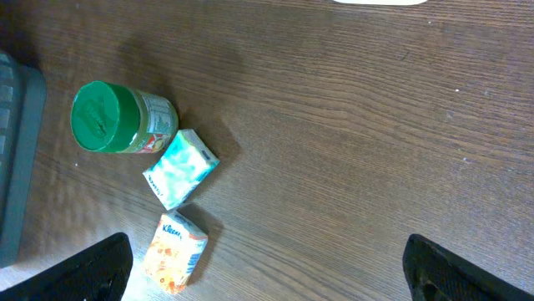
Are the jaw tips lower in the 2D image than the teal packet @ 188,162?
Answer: yep
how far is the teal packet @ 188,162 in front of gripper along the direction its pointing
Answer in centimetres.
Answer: 17.2 cm
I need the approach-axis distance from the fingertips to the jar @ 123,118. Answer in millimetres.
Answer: 159 mm
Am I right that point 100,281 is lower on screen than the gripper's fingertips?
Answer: yep
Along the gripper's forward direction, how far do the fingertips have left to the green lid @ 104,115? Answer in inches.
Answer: 6.4 in
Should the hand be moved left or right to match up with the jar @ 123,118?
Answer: left
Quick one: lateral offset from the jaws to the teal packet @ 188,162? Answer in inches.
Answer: left: 3.1 in
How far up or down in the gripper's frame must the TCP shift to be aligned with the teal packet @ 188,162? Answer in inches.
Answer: down: 2.1 in
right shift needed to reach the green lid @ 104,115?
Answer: nope
